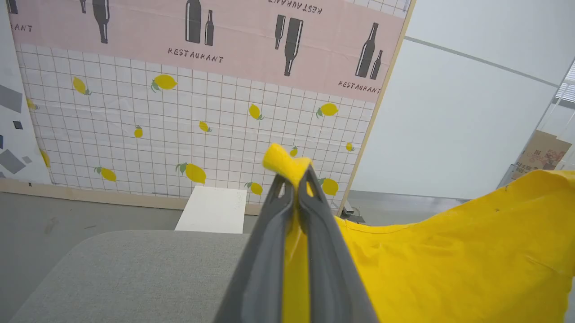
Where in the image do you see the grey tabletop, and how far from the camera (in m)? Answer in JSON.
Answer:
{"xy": [135, 269], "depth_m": 0.347}

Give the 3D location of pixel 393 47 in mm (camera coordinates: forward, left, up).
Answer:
(777, -381, 382)

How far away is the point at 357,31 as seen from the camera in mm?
739

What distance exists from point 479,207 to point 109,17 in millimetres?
982

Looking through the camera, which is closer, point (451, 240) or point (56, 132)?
point (451, 240)

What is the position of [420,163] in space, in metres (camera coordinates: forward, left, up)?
(1.233, -0.753, -0.055)

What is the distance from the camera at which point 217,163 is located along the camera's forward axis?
0.882 metres

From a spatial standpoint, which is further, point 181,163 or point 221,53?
point 181,163

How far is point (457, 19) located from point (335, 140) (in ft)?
2.491

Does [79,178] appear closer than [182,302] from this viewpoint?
No

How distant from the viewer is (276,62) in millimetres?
747

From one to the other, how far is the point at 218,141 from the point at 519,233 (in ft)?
2.685

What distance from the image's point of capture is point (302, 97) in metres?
0.812

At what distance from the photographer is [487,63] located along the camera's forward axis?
1023mm

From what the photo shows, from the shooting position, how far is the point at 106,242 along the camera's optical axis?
0.390 metres

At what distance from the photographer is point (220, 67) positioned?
729 mm

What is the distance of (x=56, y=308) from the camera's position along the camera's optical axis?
0.907 ft

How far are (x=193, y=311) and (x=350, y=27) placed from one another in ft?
2.804
